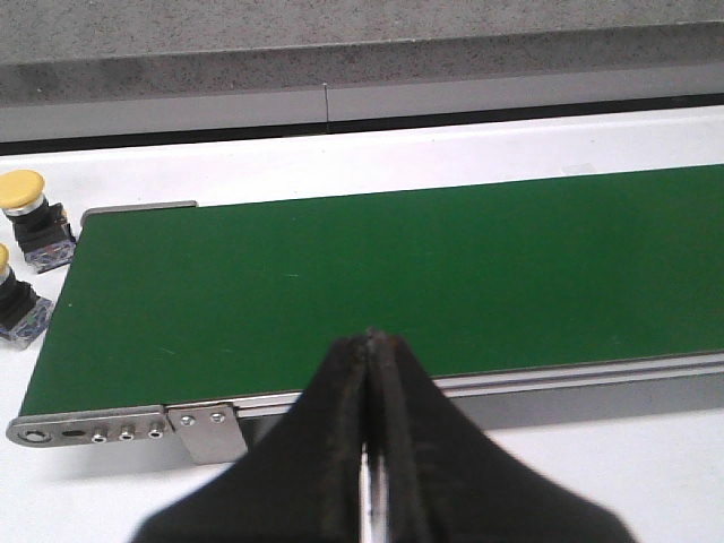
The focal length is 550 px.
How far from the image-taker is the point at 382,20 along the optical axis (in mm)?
505

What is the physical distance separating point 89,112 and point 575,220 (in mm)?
435

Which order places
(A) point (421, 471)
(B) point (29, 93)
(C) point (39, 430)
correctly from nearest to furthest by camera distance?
(A) point (421, 471) → (C) point (39, 430) → (B) point (29, 93)

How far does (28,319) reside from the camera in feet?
1.271

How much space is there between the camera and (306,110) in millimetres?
539

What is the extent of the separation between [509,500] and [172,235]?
0.342 m

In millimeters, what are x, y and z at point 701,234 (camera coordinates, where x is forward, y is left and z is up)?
(361, -219, 8)

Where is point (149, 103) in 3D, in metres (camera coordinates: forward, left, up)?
(0.516, 0.197, 0.132)

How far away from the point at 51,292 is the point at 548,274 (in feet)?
1.187

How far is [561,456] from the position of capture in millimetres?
335

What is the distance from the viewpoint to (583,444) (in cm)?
34.0

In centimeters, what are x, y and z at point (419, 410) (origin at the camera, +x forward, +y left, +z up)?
(8.4, -0.8, -2.5)

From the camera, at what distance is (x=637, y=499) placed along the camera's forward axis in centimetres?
31.7

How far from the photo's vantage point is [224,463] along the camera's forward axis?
1.105ft

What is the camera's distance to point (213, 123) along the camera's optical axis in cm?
54.2

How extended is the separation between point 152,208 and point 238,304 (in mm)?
109

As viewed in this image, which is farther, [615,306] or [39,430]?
[615,306]

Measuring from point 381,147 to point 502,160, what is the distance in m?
0.115

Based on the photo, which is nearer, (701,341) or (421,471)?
(421,471)

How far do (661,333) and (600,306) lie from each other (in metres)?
0.034

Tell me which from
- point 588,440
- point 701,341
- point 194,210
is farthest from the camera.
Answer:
point 194,210

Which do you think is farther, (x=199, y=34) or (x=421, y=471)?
(x=199, y=34)

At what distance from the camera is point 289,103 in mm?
530
